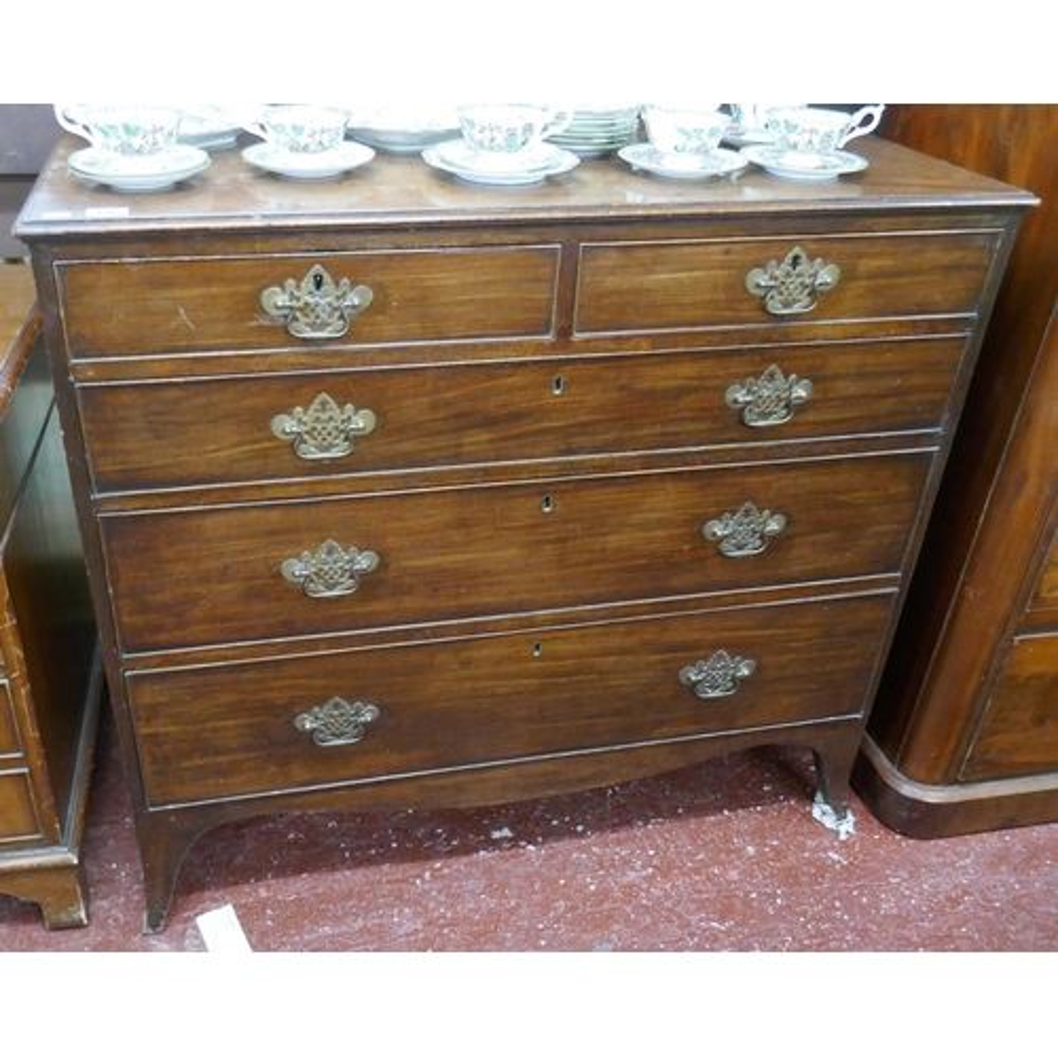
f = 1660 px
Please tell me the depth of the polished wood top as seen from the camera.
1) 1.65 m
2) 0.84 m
1) 1.65 m
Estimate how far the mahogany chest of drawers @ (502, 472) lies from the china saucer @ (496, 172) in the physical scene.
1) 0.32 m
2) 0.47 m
1) 0.32 m
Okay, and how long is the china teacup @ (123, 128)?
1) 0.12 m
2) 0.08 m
1) 0.12 m
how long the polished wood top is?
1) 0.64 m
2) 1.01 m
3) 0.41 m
2) 1.01 m
